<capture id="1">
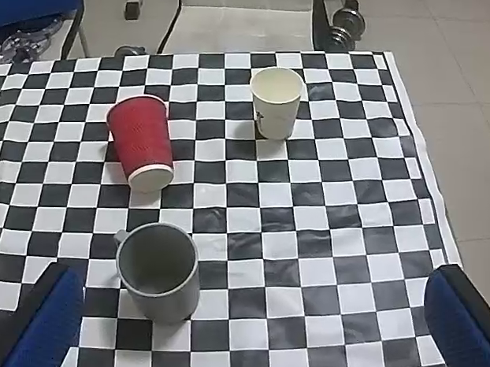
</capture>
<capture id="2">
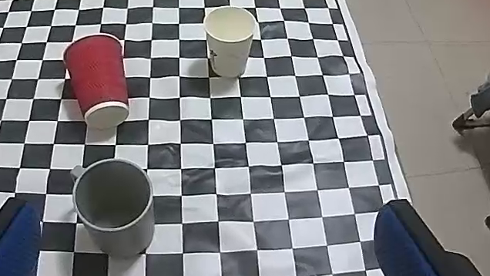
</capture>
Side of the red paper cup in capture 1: left.
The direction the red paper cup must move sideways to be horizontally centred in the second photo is right.
